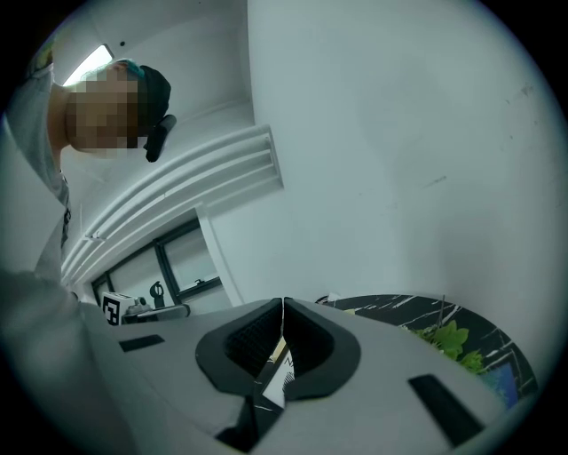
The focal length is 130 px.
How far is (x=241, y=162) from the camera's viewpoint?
4.564 feet

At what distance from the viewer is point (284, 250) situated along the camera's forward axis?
145.4 centimetres

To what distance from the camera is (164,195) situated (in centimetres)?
121.4

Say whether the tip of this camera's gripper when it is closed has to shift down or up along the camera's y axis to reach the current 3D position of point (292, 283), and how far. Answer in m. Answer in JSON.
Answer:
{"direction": "down", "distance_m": 0.525}

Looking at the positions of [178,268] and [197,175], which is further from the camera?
[178,268]

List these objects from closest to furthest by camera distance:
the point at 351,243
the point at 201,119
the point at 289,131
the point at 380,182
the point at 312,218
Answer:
the point at 380,182 → the point at 351,243 → the point at 289,131 → the point at 312,218 → the point at 201,119

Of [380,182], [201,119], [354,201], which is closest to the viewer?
[380,182]

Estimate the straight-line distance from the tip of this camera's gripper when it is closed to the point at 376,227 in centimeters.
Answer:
51.7

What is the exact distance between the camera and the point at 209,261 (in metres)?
1.629

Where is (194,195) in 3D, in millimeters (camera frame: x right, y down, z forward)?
(-1089, -427, 1421)

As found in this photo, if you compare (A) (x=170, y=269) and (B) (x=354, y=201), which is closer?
(B) (x=354, y=201)

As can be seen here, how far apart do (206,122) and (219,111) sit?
269 mm

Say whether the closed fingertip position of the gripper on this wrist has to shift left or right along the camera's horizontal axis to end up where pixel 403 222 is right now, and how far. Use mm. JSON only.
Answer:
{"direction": "right", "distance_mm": 379}

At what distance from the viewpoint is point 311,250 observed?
1.440m

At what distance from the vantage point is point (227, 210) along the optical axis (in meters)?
1.446

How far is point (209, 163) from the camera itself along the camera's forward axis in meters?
1.151

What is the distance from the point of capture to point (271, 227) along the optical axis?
1.470 metres

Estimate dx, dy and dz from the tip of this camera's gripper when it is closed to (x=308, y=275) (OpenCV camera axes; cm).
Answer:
(26.6, 45.3, 133.5)

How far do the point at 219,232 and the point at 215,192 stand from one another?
482 mm

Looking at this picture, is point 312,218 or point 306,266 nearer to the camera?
point 312,218

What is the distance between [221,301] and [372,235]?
186.1 cm

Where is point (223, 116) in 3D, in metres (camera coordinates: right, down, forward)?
(-0.874, -1.606, 1.470)

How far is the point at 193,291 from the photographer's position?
4.981 feet

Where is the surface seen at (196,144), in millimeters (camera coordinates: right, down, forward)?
(-1140, -1109, 1377)

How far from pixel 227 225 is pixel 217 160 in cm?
69.1

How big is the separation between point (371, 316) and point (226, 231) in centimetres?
144.1

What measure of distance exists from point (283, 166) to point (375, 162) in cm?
99.5
